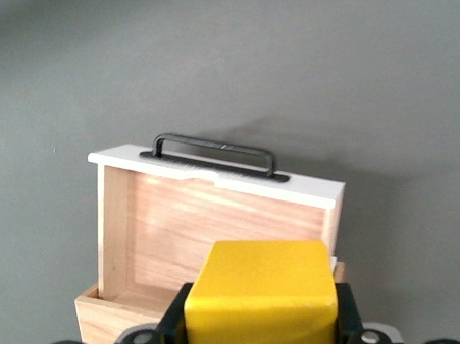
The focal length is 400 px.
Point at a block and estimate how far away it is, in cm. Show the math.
Location: (262, 304)
Edge pixels: (187, 326), (335, 326)
Size in pixels = 335 − 187 = 148 px
Physical size ≈ 4.7 cm
Depth = focal length × physical size / size in pixels = 400 × 4.7 / 148 = 12.7 cm
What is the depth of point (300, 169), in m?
0.603
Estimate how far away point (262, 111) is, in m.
0.590
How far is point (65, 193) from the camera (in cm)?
73.5
